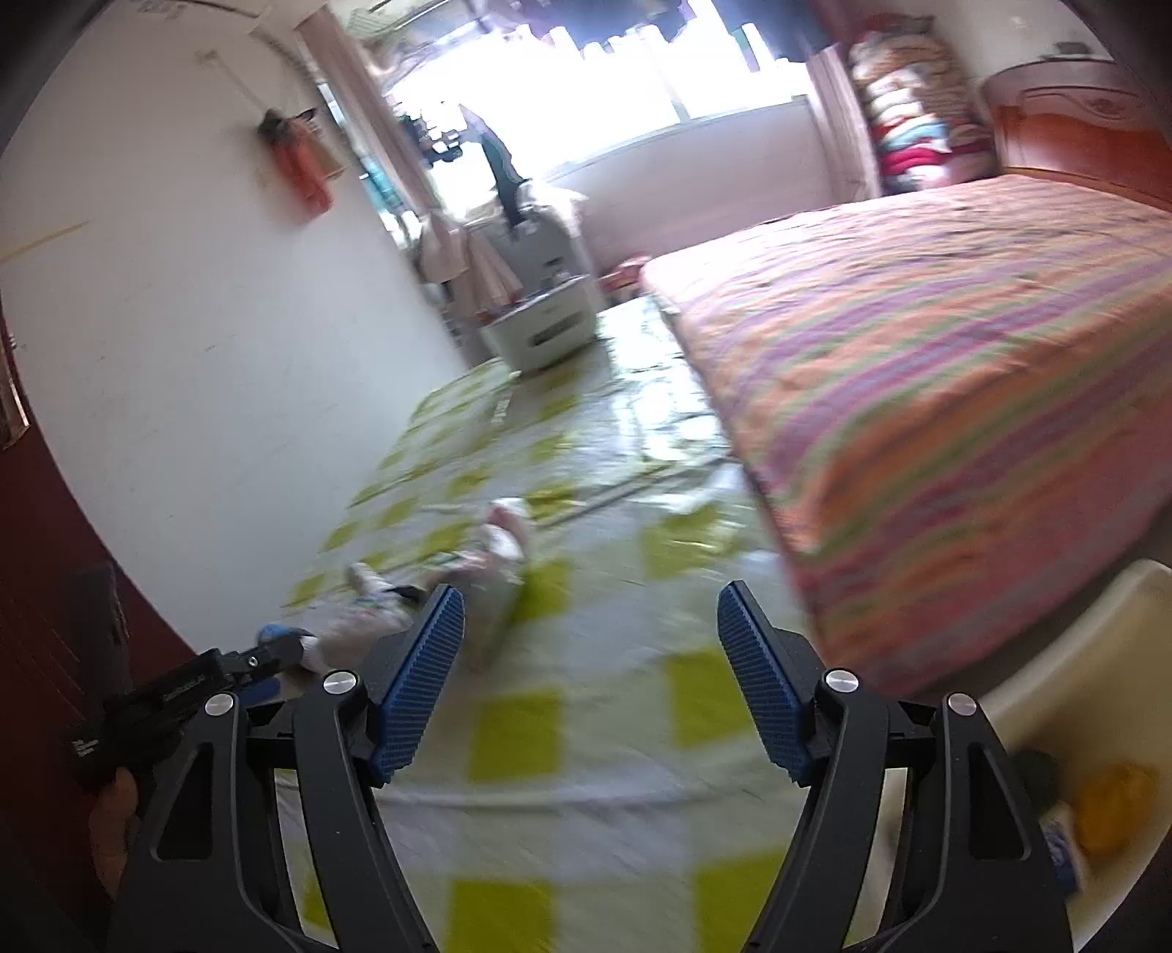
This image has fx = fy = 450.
the checked cloth at [512, 733] depth (from camera) (cm) ... 21
the white basket at [542, 334] z distance from camera (cm) ... 73
longest side of the white basket at [542, 334] (cm) ... 19
camera proximity the striped bed at [952, 382] vs the tabletop at [586, 741] ... tabletop
